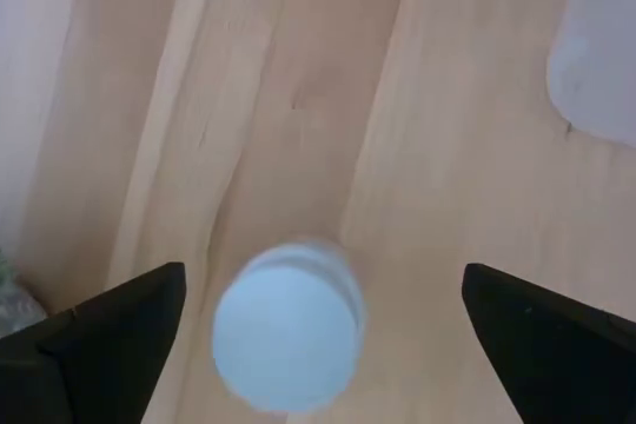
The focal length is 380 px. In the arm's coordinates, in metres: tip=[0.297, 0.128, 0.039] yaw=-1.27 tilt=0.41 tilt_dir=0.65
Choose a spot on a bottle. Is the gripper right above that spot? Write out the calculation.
Bottle: at (287, 339)
Where the gripper would land: (327, 282)
Error right in the image ≈ -0.007 m
Error up in the image ≈ -0.010 m
Image right, in the arm's axes = (cos(yaw), sin(yaw)) = (cos(-1.27), sin(-1.27)) = (0.296, -0.955)
Image up, in the arm's axes = (-sin(yaw), cos(yaw)) = (0.955, 0.296)
Move = error right × image right + error up × image up = -0.007 × (0.296, -0.955) + (-0.010) × (0.955, 0.296) = (-0.012, 0.004) m
Target = tip + move = (0.297, 0.128) + (-0.012, 0.004) = (0.285, 0.132) m
Length of the move = √((-0.012)² + 0.004²) = 0.013 m
Lined up (within 0.02 m)? 0.013 < 0.02, so yes
